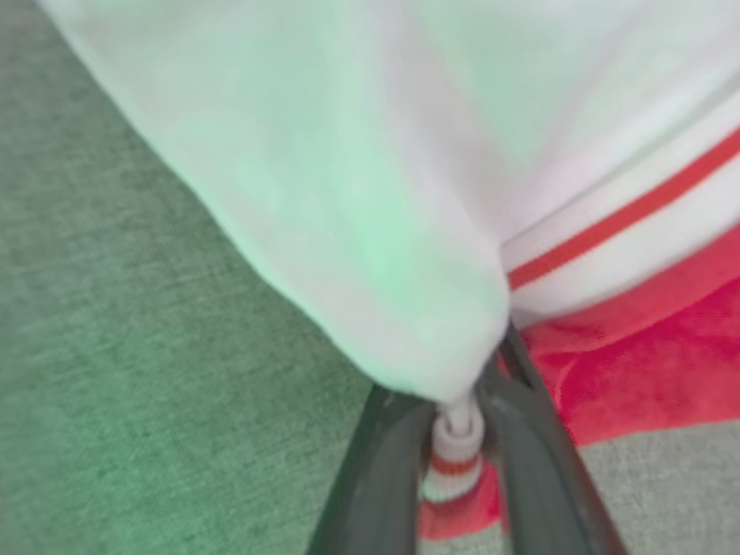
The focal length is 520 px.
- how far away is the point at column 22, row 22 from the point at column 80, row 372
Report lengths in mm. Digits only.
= 49
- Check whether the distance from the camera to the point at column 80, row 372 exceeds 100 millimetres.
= no
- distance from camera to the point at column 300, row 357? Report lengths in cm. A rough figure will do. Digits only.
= 9
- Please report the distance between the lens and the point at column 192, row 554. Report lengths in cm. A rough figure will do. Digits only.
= 10
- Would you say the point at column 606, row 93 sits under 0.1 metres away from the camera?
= yes
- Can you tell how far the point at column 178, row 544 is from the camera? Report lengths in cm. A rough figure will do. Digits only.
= 10
